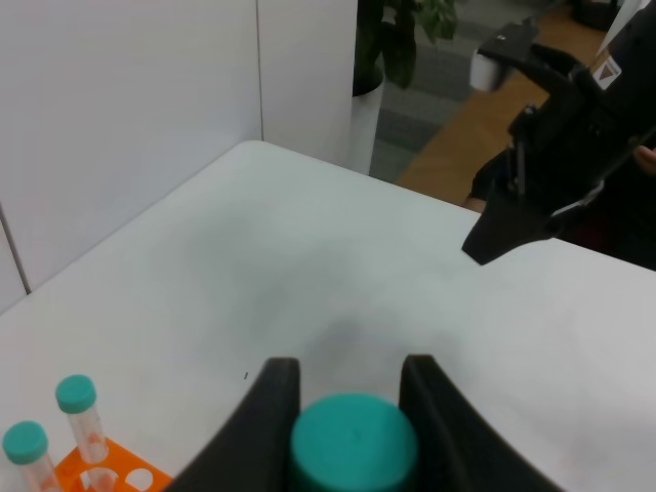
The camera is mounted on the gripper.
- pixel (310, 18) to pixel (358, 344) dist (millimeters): 473
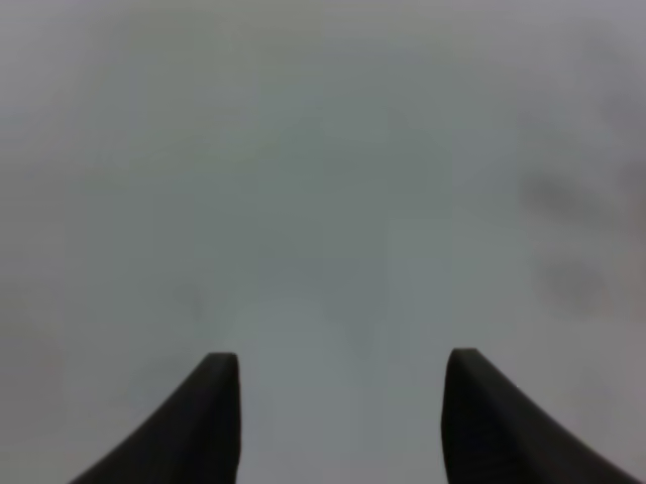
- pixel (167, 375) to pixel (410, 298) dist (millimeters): 80
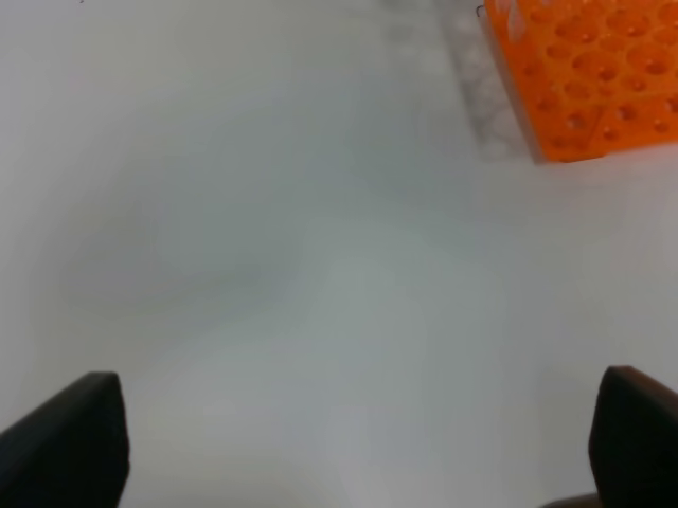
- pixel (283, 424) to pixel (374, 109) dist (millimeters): 227
